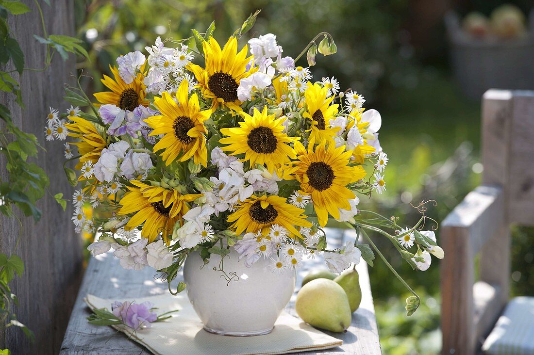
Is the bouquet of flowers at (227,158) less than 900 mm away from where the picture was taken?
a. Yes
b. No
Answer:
b. No
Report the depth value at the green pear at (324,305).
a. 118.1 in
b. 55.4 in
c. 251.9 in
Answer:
b. 55.4 in
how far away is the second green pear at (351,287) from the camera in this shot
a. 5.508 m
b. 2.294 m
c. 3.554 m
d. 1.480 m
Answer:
d. 1.480 m
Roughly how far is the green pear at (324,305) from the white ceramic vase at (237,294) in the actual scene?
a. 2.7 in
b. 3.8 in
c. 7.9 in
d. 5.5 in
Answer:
d. 5.5 in
